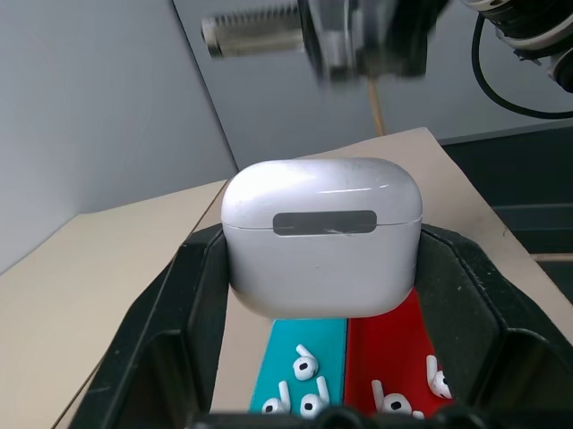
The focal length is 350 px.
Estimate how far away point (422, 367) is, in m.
0.217
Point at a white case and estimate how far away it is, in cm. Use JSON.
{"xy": [323, 231], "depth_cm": 8.7}
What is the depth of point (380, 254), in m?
0.086
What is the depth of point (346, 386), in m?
0.197
